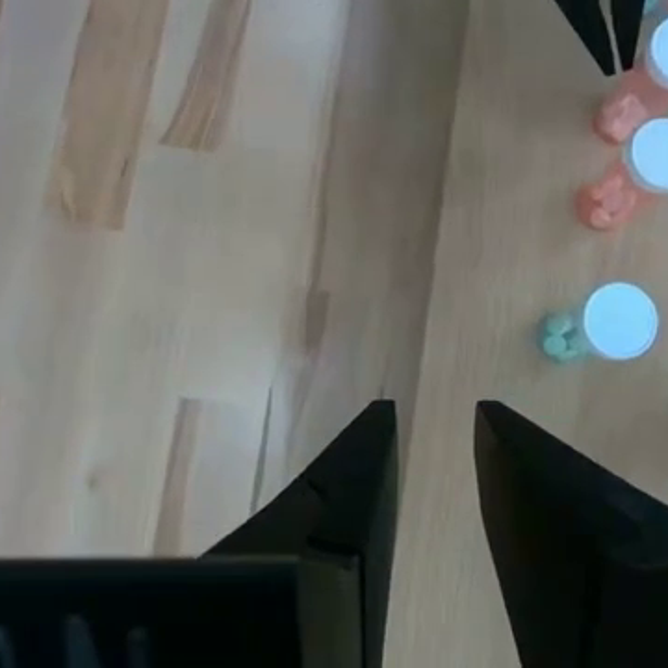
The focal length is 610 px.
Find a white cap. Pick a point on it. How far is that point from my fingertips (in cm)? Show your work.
Where the fingertips would meet: at (445, 439), depth ≈ 10.9 cm
White cap: at (620, 323), depth ≈ 20.6 cm
Forward = object depth - fingertip depth = 20.6 - 10.9 = 9.7 cm
Right of the fingertips ≈ 6.9 cm
Down from the fingertips ≈ -2.2 cm
Straight-line distance = √(forward² + right² + down²) = √(9.7² + 6.9² + (-2.2)²) = 12.1 cm
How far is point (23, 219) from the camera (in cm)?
31.0
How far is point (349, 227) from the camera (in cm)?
31.7
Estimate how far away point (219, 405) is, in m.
0.303
